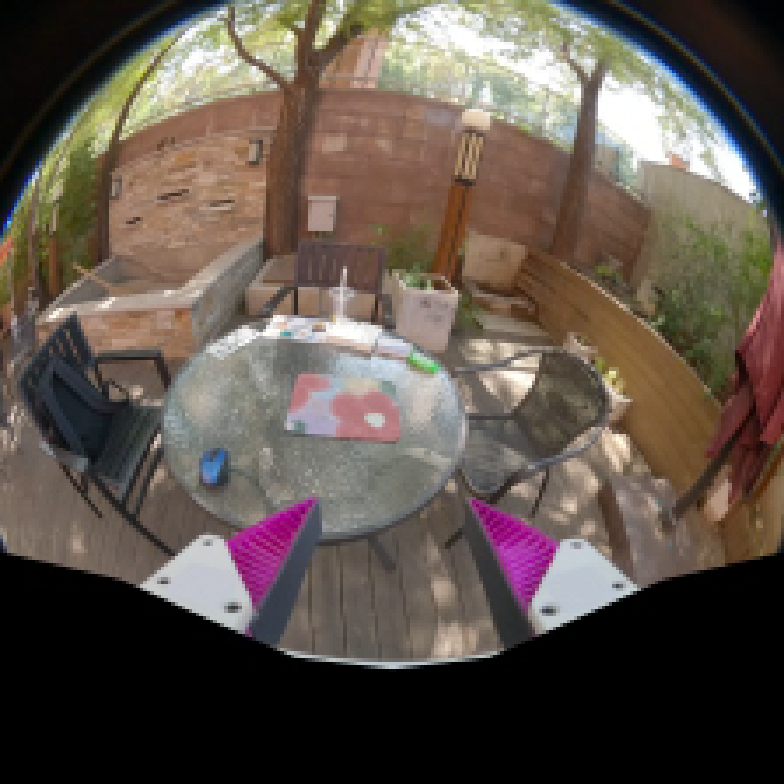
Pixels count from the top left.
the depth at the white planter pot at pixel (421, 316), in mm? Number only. 2174
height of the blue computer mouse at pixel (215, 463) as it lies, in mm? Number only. 36
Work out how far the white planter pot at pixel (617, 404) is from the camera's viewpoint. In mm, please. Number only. 1990
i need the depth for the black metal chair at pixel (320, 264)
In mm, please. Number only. 1518
